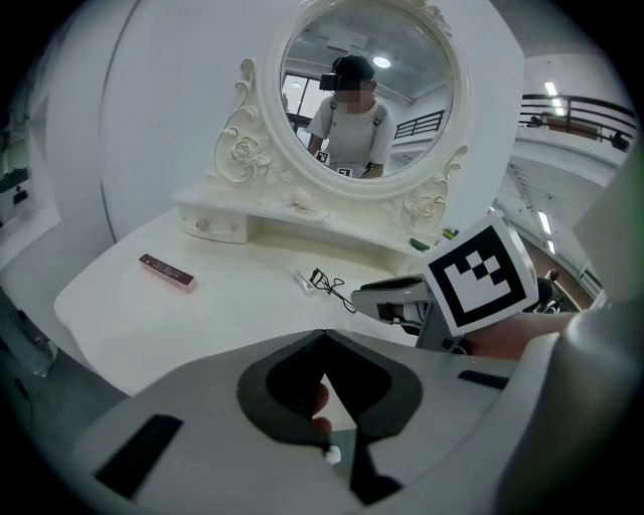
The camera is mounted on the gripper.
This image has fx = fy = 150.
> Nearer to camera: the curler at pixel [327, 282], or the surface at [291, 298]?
surface at [291, 298]
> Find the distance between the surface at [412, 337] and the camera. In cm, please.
22.6
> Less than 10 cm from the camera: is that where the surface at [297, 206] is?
No
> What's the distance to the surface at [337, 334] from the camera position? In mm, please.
96
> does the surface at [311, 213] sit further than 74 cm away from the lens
No
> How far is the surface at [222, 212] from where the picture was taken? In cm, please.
26.0
